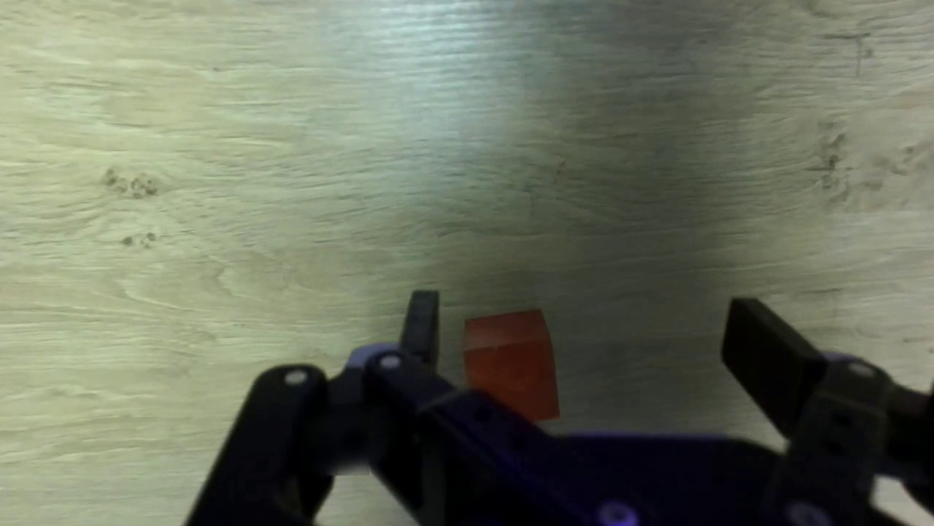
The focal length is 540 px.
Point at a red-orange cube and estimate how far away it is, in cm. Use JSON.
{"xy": [507, 340], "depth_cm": 23.9}
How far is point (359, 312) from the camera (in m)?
0.272
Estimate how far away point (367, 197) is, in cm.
25.9
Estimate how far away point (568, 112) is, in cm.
25.1
